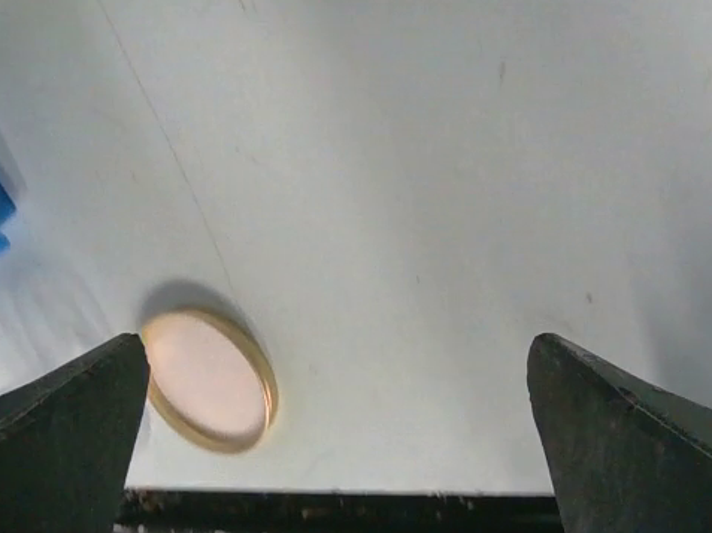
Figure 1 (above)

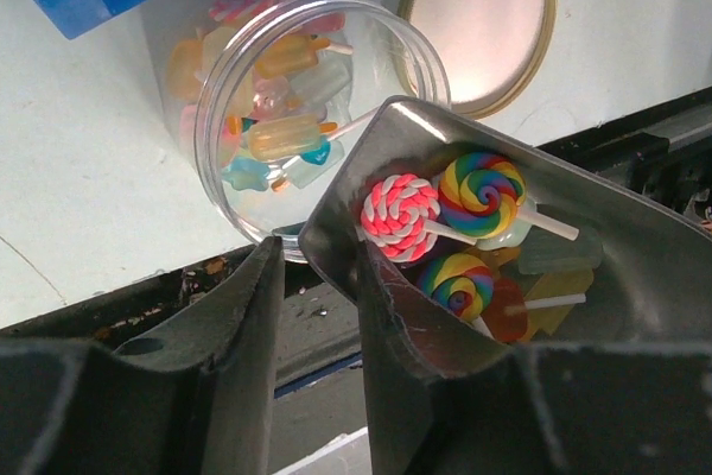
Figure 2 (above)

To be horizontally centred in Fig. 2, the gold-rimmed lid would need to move left.
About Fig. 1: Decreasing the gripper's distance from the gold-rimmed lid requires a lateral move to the left.
